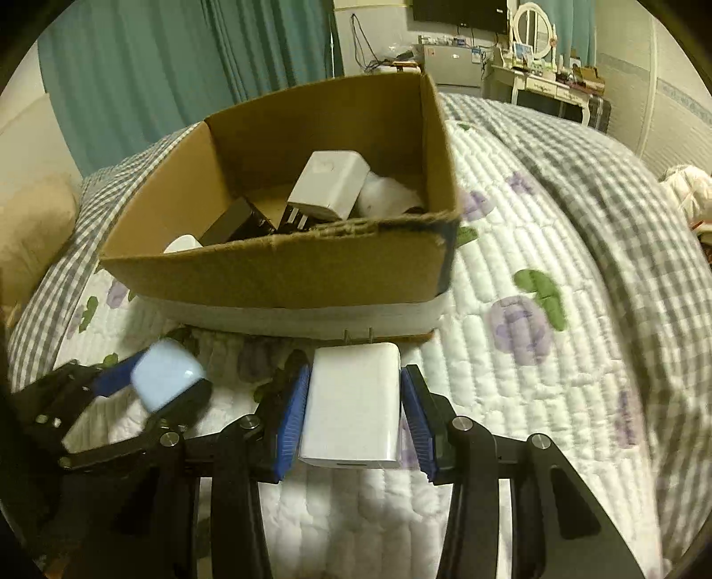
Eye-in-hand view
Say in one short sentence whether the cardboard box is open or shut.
The cardboard box is open at the top.
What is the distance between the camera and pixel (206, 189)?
From the lens, pixel (206, 189) is about 23.1 centimetres away.
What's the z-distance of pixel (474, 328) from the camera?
Pixel (474, 328) sits 16.6 centimetres from the camera.
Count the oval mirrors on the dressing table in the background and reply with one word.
One
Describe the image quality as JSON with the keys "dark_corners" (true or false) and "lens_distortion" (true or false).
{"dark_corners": true, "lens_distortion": true}
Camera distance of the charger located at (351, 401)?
In camera coordinates, the charger located at (351, 401) has a depth of 10.4 centimetres.
